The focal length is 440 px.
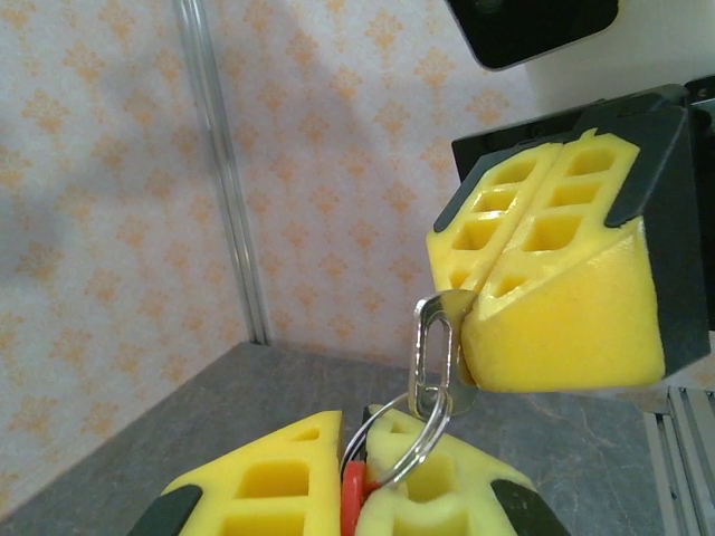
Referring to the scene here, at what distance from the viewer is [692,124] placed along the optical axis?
0.099 meters

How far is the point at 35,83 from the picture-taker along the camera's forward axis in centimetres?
55.5

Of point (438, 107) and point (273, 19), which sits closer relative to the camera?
point (438, 107)

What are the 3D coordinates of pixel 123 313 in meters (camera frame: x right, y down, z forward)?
(-0.357, 0.069, 0.681)

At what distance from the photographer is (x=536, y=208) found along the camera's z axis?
3.86 inches

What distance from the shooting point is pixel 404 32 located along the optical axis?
0.618m

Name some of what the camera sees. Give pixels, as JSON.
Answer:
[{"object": "flat silver metal key", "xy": [434, 348]}, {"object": "thin silver wire keyring", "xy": [434, 434]}]

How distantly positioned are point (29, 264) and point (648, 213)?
673 millimetres

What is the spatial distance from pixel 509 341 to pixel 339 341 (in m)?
0.800

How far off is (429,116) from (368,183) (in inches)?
5.71

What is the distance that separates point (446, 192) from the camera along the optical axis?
671 mm

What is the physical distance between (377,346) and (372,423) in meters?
0.760

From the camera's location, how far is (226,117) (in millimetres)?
799

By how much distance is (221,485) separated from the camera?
6.3 centimetres

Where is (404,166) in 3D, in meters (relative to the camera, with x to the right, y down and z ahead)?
(0.083, -0.160, 0.686)

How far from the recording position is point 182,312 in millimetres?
783

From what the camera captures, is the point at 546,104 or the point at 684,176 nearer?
the point at 684,176

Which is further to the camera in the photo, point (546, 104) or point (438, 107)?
point (438, 107)
